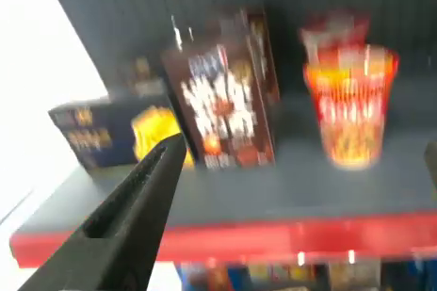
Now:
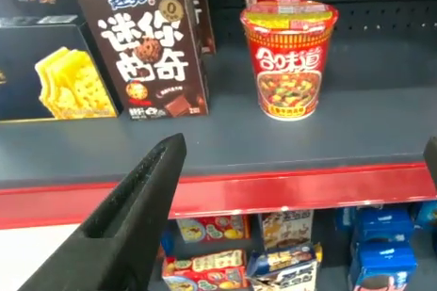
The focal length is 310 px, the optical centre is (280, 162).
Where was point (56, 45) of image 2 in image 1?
[148, 105]
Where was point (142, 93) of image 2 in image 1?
[216, 143]
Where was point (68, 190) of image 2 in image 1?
hidden
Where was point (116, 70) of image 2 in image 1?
[194, 124]
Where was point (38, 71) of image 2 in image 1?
[133, 126]
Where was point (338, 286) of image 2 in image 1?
out of view
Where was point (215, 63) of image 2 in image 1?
[280, 110]
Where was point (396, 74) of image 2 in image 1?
out of view
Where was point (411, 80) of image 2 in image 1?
out of view
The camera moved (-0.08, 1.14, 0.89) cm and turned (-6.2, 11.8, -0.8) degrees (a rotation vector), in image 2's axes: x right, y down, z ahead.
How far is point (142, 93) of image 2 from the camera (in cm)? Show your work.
Match in image 1: (216, 143)
Lens distortion: small
With the camera's turn undone = (216, 143) rotated by (6.2, -11.8, 0.8) degrees = (145, 105)
Disparity in y = 105 − 93 = 12 px
Pixels from centre = 105 − 162 = -57 px
Depth = (focal length × move down − pixels from centre × move ahead) / disparity = (310 × 1.14 − (-57) × 0.89) / 12 = (353.4 − (-50.73)) / 12 = 404.13 / 12 = 33.7 cm
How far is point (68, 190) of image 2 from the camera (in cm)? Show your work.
Match in image 1: hidden, so can't triangulate
Depth ≈ 29.1 cm
